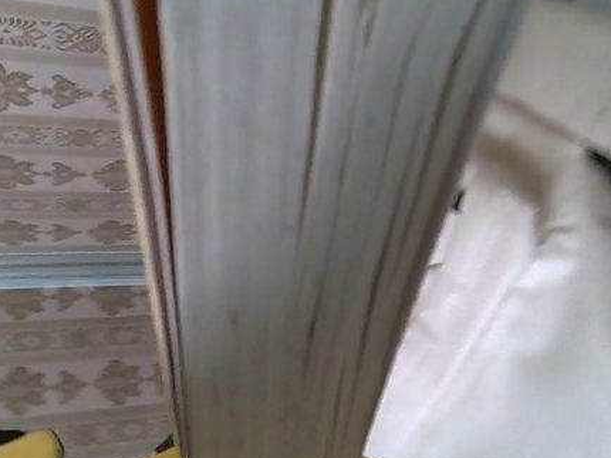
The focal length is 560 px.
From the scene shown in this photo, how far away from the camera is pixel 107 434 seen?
0.739 m

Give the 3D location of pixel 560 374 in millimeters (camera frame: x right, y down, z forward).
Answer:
(107, 61, 240)

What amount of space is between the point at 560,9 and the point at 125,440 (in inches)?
28.35

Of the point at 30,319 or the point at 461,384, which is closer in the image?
the point at 461,384

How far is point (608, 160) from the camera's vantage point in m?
0.243

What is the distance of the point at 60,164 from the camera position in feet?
2.103

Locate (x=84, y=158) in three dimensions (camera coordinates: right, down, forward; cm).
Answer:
(-26.3, -8.4, 64.4)

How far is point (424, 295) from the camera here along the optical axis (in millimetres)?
307

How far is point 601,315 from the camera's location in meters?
0.225

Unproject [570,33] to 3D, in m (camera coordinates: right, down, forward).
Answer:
(0.115, -0.085, 0.259)

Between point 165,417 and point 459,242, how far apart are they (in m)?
0.631

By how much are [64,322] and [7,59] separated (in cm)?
43.1

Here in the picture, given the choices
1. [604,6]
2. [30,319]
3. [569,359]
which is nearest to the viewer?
[569,359]

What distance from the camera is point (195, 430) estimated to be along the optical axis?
0.051 metres

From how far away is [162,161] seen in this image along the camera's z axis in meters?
0.045

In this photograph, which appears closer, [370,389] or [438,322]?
[370,389]

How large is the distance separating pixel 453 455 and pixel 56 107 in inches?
19.49

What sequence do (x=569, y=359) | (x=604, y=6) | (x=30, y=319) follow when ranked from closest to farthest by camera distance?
(x=569, y=359)
(x=604, y=6)
(x=30, y=319)

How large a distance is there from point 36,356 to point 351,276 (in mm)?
826

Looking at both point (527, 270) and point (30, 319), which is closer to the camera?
point (527, 270)

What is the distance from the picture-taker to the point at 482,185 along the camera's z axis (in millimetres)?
270

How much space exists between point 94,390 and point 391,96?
0.818 m

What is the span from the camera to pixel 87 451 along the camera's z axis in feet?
2.353
